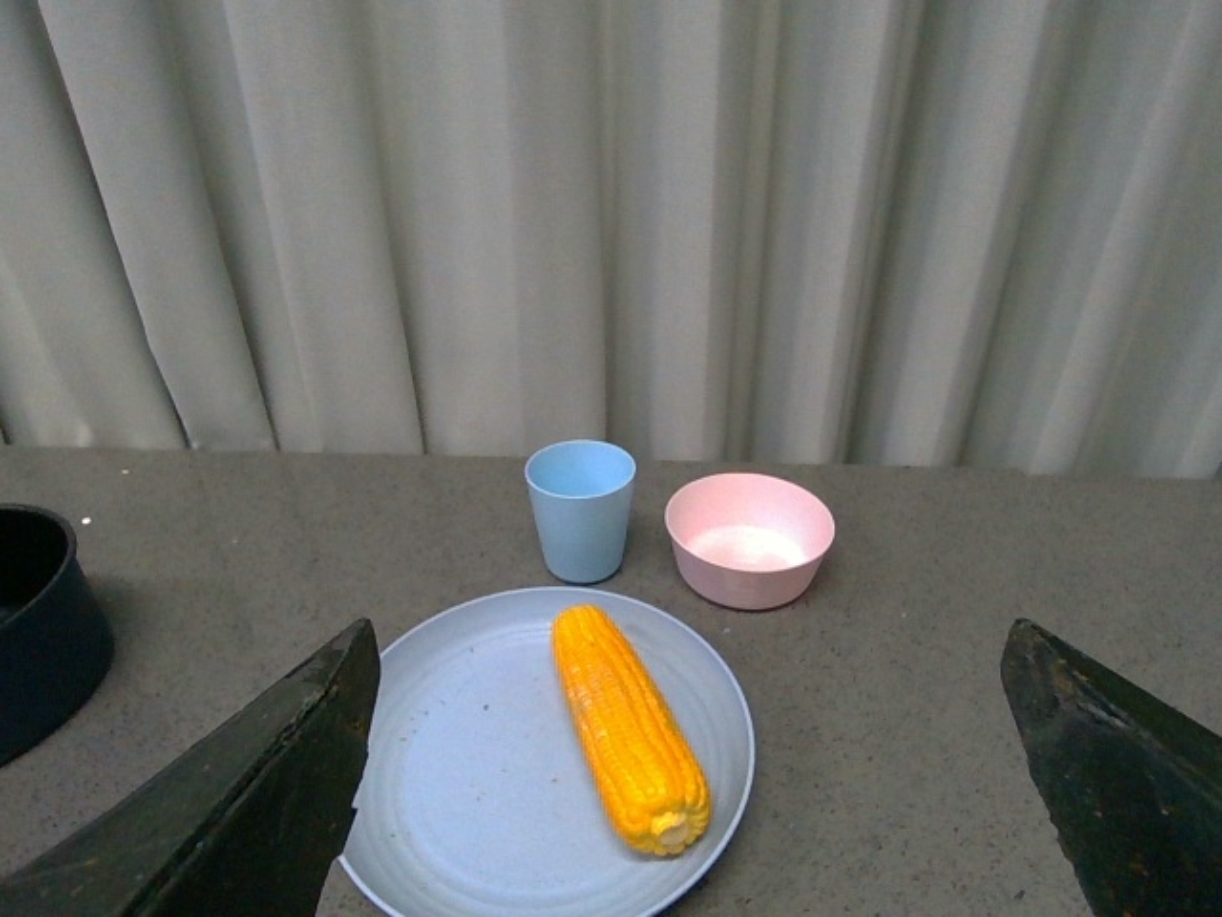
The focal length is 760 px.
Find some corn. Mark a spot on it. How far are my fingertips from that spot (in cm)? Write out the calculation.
Where the fingertips would meet: pixel (671, 638), depth ~ 10.0 cm
Corn: pixel (629, 726), depth ~ 37.8 cm
Forward = object depth - fingertip depth = 37.8 - 10.0 = 27.8 cm
Right of the fingertips ~ 0.1 cm
Down from the fingertips ~ 10.7 cm
Total distance = sqrt(forward**2 + right**2 + down**2) = sqrt(27.8**2 + 0.1**2 + 10.7**2) = 29.8 cm
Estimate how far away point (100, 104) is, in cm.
52.9
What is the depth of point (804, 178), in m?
0.597
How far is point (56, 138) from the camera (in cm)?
55.8
